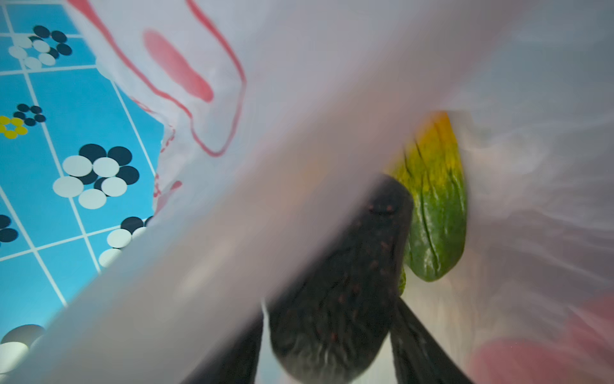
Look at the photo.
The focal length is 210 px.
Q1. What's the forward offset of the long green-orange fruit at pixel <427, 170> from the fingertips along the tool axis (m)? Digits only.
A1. 0.060

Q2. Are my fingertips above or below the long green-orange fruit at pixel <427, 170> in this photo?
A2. below

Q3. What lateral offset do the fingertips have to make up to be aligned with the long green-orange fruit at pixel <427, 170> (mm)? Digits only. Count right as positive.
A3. 65

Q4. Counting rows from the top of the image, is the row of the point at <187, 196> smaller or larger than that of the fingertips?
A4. smaller

